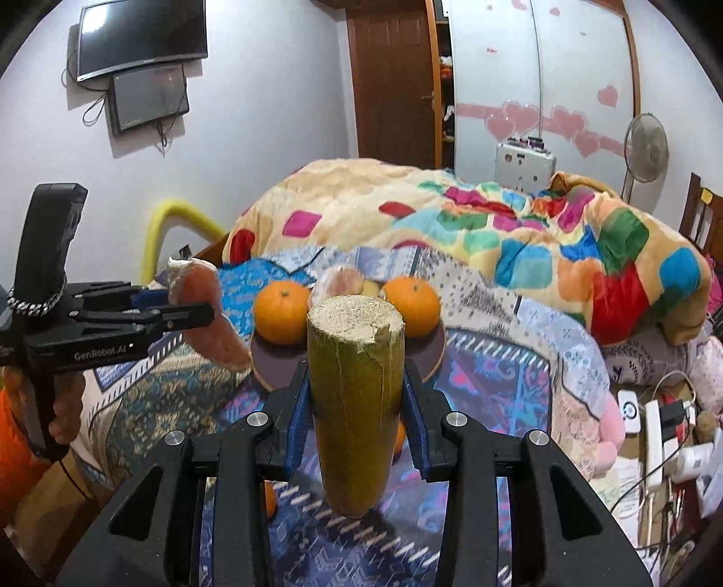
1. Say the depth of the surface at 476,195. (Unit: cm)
The depth is 84.2 centimetres.
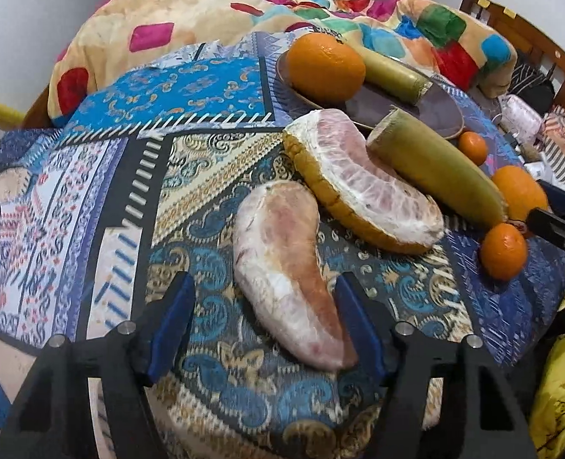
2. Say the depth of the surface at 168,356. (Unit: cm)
The depth is 7.2 centimetres.
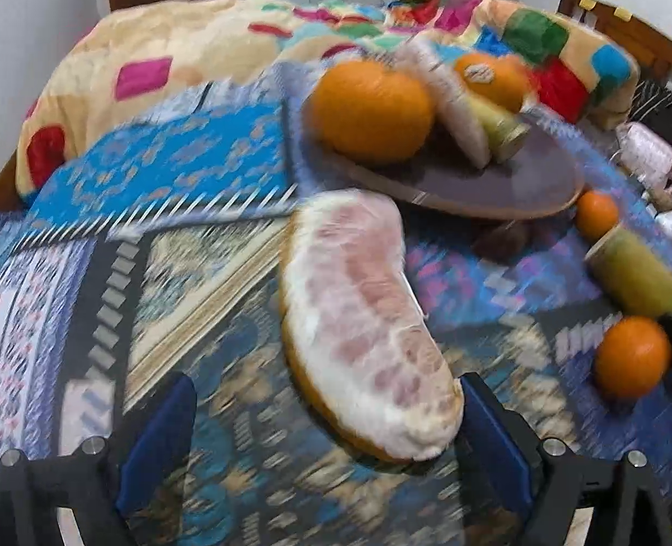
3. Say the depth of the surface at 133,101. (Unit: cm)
The depth is 36.5 centimetres.
